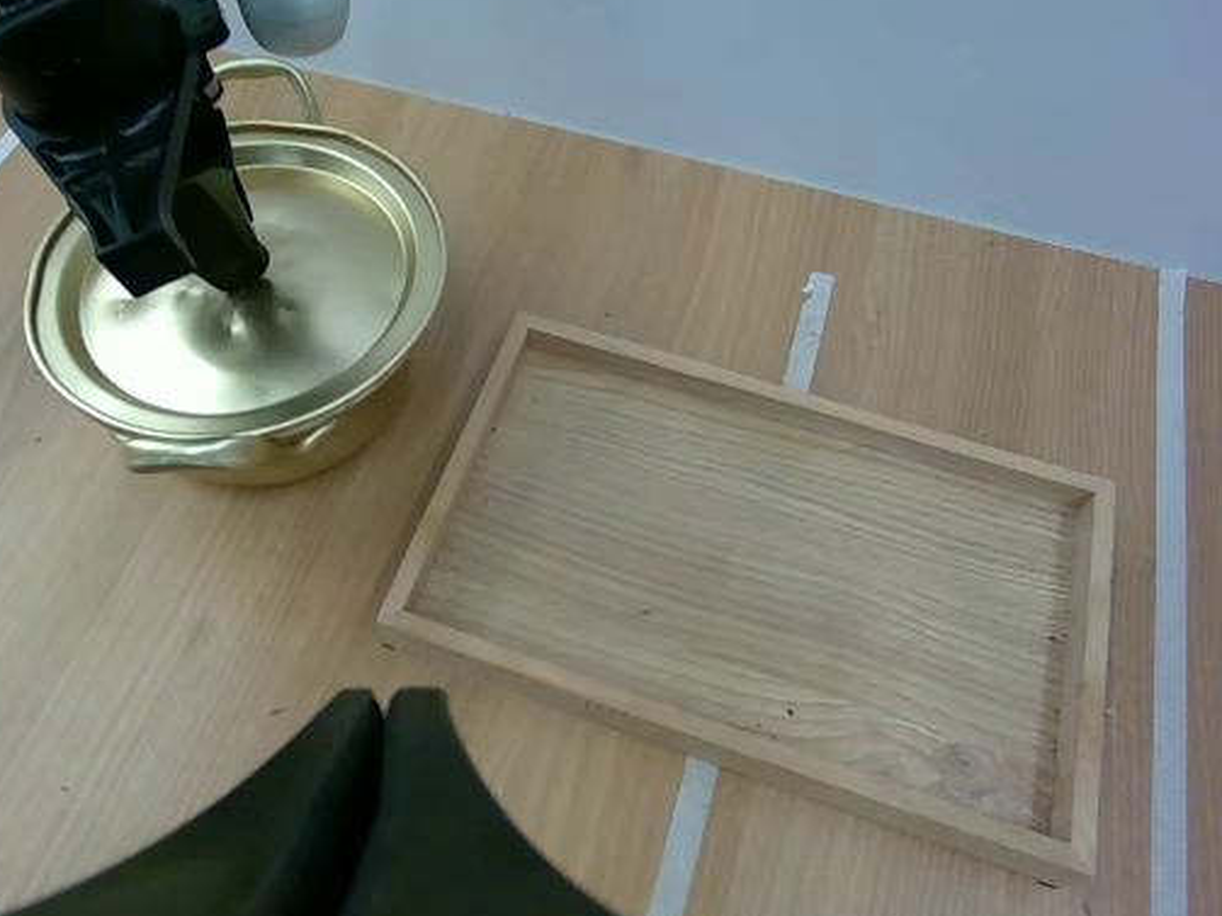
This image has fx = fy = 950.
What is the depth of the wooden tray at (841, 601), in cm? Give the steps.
Actual size: about 25.9 cm
Edges: (452, 456), (1103, 691)
Size in the image = sqrt((1103 - 452)^2 + (691 - 456)^2) = 692 px
Distance = focal length * actual size / size in the image = 950 * 25.9 / 692 = 35.6 cm
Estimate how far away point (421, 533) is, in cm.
37.6
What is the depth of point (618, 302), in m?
0.462
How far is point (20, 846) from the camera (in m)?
0.343
